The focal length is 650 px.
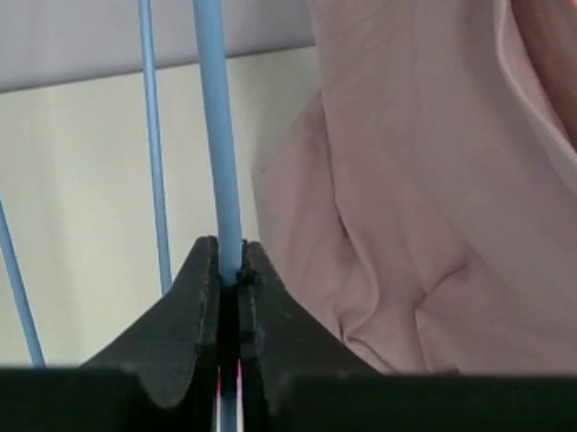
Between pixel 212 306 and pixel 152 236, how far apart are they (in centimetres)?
41.7

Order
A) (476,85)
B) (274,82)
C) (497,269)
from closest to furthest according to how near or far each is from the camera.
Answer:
(476,85) < (497,269) < (274,82)

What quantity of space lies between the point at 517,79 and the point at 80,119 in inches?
14.53

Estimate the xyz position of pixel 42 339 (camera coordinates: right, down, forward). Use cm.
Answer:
(-17.9, 9.0, 46.9)

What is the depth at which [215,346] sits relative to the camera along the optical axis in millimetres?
86

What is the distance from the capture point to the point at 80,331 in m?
0.48

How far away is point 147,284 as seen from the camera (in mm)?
496

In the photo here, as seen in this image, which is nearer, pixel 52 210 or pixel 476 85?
pixel 476 85

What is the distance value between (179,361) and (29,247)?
444mm

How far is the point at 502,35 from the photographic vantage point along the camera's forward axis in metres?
0.26

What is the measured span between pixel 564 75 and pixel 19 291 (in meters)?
0.39

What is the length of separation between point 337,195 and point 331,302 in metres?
0.08

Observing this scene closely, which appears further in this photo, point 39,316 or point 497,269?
point 39,316

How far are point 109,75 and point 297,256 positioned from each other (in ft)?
0.72

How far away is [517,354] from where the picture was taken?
1.303 feet

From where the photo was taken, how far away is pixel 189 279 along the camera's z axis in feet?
0.37

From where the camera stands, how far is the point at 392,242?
0.51 meters

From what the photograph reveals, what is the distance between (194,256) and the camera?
128mm

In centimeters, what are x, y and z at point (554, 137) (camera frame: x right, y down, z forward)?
(10.0, -3.0, 25.0)

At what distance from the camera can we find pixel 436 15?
32.0 cm

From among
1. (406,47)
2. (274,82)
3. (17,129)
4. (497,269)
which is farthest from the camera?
(274,82)

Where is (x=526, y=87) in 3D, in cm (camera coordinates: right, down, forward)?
(9.5, -5.1, 26.2)

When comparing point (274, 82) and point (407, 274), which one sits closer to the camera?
point (407, 274)
